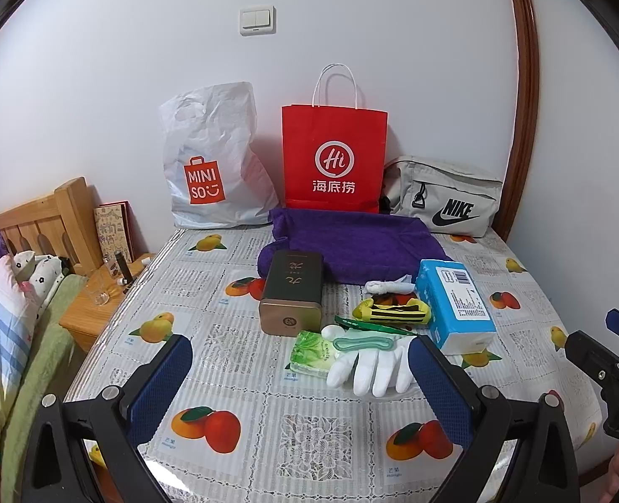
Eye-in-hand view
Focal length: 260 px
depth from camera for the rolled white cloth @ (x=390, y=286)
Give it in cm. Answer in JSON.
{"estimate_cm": 40.2}

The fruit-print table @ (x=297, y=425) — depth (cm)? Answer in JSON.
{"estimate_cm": 24.0}

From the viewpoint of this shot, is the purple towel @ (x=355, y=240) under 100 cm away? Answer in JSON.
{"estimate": true}

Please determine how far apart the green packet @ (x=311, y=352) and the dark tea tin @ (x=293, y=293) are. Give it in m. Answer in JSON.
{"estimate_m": 0.080}

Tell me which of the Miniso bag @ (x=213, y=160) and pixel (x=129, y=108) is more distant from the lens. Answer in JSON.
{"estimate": "pixel (x=129, y=108)"}

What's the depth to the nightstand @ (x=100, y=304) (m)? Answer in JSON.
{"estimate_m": 0.576}

